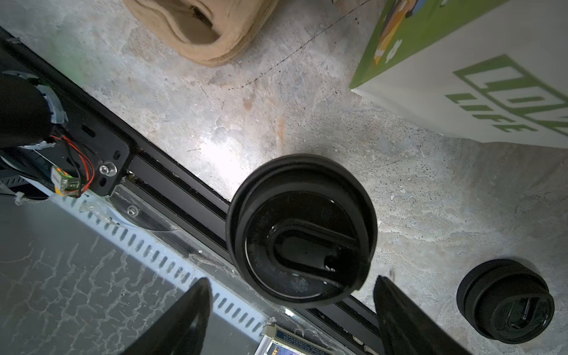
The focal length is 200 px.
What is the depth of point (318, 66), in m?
0.198
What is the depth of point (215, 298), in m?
0.256
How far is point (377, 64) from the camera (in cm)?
13.9
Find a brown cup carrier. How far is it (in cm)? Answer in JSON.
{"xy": [210, 28], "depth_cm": 17.5}
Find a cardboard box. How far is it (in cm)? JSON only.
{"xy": [462, 64], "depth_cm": 8.4}
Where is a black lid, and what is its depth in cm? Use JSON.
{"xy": [302, 219], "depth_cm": 10.2}
